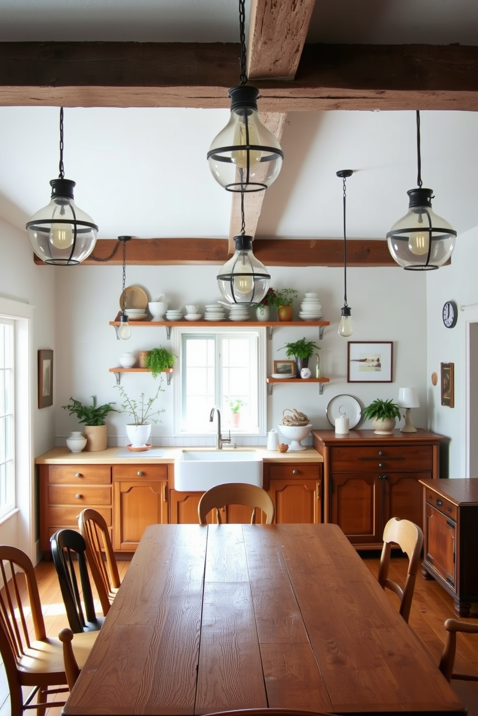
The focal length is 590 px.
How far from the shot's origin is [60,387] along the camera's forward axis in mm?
5109

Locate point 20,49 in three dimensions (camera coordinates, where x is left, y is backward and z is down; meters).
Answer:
(0.70, -1.88, -0.99)

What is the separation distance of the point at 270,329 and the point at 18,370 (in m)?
2.09

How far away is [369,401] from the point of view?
16.9ft

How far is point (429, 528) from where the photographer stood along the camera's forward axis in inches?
164

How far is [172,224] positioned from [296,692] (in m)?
3.35

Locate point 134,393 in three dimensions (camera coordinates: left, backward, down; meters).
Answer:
(0.92, -5.14, 0.31)

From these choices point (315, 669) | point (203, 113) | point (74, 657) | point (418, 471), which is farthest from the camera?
point (418, 471)

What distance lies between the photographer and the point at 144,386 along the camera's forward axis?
203 inches

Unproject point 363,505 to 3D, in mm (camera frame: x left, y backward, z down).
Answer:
(-984, -4633, 1166)

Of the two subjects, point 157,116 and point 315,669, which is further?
point 157,116

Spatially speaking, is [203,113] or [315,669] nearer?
[315,669]

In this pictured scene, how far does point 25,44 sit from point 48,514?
142 inches

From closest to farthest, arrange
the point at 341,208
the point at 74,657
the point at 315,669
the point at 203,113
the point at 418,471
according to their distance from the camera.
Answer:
1. the point at 315,669
2. the point at 74,657
3. the point at 203,113
4. the point at 341,208
5. the point at 418,471

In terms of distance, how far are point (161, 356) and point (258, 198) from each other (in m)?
2.21

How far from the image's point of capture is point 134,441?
193 inches

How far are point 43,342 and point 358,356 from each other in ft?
8.77

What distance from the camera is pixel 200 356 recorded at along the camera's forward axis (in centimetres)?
518

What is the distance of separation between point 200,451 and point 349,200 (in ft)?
7.82

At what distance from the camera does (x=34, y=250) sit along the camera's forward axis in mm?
1896

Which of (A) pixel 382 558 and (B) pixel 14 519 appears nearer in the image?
(A) pixel 382 558

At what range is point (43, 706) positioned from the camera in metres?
2.11

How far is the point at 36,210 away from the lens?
12.5 ft
